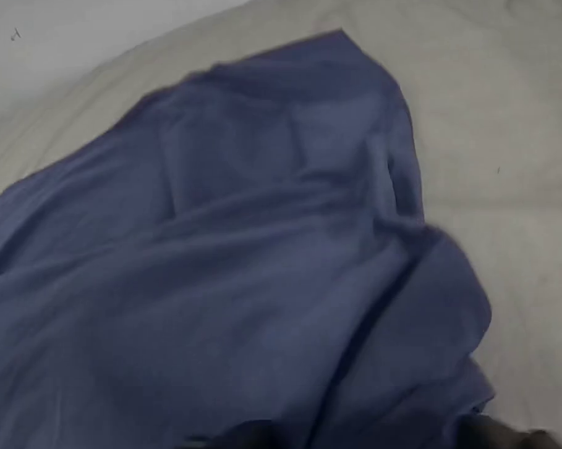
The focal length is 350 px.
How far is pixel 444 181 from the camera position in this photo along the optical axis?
186mm

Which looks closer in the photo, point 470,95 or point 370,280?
point 370,280

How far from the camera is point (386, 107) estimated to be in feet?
0.78

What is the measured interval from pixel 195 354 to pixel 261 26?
0.54 meters

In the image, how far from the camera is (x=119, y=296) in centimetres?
20.4

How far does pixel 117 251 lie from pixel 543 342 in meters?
0.25

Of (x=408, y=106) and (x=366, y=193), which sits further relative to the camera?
(x=408, y=106)

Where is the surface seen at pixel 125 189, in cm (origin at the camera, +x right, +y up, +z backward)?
(-12.8, 3.0, -27.6)

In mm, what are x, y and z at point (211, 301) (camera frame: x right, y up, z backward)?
(-37, -39, -180)

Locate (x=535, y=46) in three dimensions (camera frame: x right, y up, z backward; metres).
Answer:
(0.246, 0.200, -0.271)

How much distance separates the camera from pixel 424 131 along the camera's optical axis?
22.0 centimetres

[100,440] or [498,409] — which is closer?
[498,409]

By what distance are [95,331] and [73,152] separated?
277 mm

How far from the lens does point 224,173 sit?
23.0cm

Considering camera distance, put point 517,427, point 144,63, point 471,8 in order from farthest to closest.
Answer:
point 144,63
point 471,8
point 517,427

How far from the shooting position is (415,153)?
205 millimetres

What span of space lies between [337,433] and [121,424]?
11.2cm

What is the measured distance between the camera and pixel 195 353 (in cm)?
16.6

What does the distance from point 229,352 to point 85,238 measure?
17.0 cm

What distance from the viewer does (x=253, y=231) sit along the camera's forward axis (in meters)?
0.19

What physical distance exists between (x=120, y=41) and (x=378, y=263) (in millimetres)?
1179

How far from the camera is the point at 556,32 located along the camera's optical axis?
28.5 centimetres

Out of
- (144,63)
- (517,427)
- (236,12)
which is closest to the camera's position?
(517,427)
